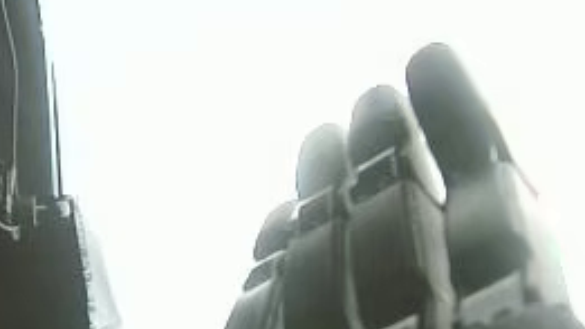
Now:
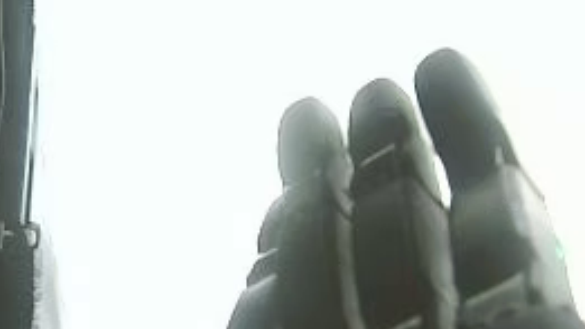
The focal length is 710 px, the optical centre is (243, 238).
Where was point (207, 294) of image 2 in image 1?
[245, 235]
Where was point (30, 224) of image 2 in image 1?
[63, 197]
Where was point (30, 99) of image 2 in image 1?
[46, 73]
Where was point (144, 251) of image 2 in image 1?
[177, 204]
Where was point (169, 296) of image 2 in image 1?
[209, 246]
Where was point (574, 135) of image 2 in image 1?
out of view
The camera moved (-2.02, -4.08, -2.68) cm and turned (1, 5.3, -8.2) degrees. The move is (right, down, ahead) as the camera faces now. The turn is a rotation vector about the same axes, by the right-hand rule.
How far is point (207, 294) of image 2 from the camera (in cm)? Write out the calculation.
In image 1: (245, 235)
Lens distortion: small
Without the rotation = (245, 235) rotated by (-1, -5.3, 8.2) degrees = (179, 243)
Shift in y = 243 - 294 = -51 px
Pixels from centre = 243 - 238 = 5 px
Depth = (focal length * move down - pixels from centre * move ahead) / shift = (710 * (-4.08) - 5 * (-2.68)) / (-51) = (-2896.8 - (-13.4)) / (-51) = -2883.4 / (-51) = 56.5 cm
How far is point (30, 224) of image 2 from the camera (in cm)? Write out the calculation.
In image 1: (63, 197)
Lens distortion: small
Without the rotation = (63, 197) rotated by (-1, -5.3, 8.2) degrees = (-1, 178)
Shift in y = 178 - 224 = -46 px
Pixels from centre = 178 - 238 = -60 px
Depth = (focal length * move down - pixels from centre * move ahead) / shift = (710 * (-4.08) - (-60) * (-2.68)) / (-46) = (-2896.8 - 160.8) / (-46) = -3057.6 / (-46) = 66.5 cm
